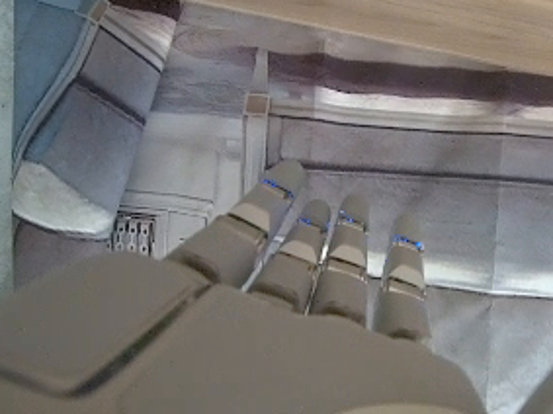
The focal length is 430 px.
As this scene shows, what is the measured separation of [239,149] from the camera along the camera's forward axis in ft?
1.830

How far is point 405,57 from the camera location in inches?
19.98

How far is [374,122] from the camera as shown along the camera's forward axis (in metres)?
0.523

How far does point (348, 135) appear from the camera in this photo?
0.530 meters

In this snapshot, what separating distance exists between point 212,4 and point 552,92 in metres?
0.407

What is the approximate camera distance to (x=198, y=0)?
1.787 ft

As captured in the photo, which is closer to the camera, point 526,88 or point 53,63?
point 526,88

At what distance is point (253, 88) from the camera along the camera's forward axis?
55.4cm

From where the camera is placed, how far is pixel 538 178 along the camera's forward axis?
456 millimetres

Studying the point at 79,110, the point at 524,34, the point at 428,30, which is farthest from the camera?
the point at 79,110

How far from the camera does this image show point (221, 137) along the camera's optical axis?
564 millimetres

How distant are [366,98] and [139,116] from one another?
0.843 ft

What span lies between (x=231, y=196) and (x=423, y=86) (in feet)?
0.854

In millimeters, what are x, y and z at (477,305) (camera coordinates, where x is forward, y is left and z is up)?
(476, -237, -110)

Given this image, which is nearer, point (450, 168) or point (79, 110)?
point (450, 168)

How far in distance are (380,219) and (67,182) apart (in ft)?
1.130

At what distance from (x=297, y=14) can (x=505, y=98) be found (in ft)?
0.829

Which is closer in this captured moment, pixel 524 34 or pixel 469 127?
pixel 524 34

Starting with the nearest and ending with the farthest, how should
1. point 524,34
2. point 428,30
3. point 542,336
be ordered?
point 524,34 < point 428,30 < point 542,336

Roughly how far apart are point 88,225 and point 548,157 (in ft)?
1.760

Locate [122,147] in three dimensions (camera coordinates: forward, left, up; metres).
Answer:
(0.569, 0.160, 0.061)

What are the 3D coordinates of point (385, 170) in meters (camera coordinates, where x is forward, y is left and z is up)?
(0.524, -0.133, 0.042)

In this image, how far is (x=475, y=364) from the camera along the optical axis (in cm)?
47.3
